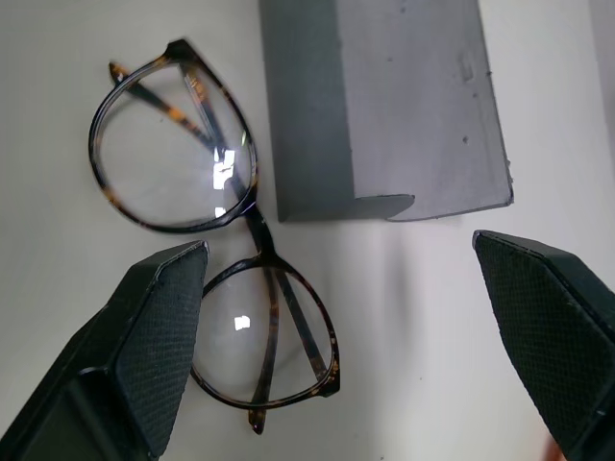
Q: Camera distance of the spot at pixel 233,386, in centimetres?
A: 12.2 cm.
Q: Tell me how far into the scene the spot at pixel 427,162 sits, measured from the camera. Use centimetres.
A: 20.0 cm.
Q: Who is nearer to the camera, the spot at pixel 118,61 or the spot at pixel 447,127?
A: The spot at pixel 118,61.
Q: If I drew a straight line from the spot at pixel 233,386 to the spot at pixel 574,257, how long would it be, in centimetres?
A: 10.1 cm.
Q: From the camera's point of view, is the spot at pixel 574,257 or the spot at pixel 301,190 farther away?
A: The spot at pixel 301,190.
